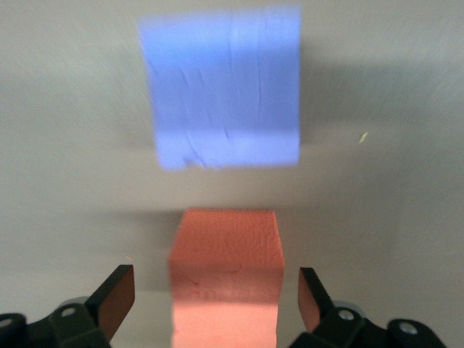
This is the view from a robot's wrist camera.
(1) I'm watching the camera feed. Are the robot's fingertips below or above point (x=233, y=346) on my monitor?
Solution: In the picture, the robot's fingertips are above point (x=233, y=346).
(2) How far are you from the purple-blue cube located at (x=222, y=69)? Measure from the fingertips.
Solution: The fingertips are 11.8 cm from the purple-blue cube located at (x=222, y=69).
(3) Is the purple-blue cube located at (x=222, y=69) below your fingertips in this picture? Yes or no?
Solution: No.
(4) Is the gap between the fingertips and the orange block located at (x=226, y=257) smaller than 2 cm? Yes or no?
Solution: No.
